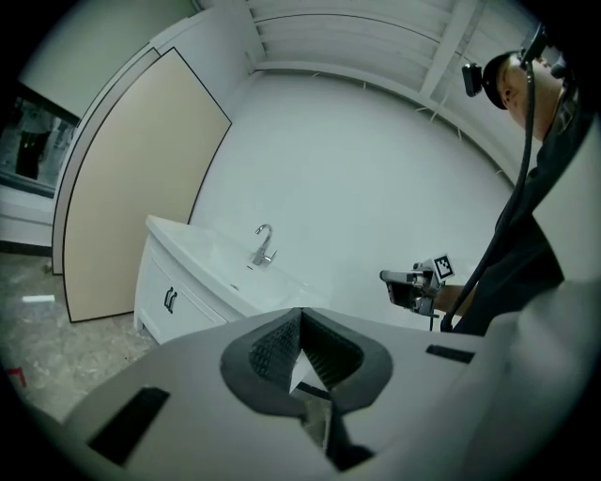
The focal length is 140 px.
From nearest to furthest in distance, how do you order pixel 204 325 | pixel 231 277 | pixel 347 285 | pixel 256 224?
pixel 204 325 < pixel 231 277 < pixel 347 285 < pixel 256 224

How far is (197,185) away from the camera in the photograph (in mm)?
1011

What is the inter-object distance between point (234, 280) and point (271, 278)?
0.213 m

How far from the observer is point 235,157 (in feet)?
3.405

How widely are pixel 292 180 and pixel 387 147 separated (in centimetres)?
78.4

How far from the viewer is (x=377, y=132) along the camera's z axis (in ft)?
2.953

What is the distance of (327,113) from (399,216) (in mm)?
1043

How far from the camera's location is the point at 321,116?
0.974 meters

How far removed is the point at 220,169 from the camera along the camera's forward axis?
1046 millimetres

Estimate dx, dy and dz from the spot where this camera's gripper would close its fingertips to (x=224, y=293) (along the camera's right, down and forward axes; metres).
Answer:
(-0.252, 0.119, 0.298)

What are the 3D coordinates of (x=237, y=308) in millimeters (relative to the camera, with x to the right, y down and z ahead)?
(-200, 216, 398)

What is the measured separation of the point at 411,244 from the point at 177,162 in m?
1.740

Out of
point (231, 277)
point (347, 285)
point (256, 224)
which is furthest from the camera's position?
point (256, 224)

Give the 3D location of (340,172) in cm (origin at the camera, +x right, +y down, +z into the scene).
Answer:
(27.4, -46.9, 91.0)

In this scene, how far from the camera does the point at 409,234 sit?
811mm

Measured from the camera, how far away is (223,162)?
3.444 feet

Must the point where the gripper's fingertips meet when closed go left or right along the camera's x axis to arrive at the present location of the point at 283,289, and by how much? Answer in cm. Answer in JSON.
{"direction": "left", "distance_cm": 9.7}

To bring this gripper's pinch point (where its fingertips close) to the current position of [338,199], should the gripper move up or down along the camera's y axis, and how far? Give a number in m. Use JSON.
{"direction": "up", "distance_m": 0.318}

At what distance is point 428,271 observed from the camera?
0.904 feet

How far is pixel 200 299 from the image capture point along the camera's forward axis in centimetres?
46.1

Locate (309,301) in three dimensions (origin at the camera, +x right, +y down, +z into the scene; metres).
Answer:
(0.042, 0.305, 0.672)

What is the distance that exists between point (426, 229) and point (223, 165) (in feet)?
5.445

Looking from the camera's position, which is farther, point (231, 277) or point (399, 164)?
point (399, 164)

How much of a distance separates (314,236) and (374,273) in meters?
0.453

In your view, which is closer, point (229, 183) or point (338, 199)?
point (338, 199)

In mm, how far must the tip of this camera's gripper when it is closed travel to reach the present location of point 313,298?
675

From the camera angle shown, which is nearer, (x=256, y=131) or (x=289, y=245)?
(x=289, y=245)
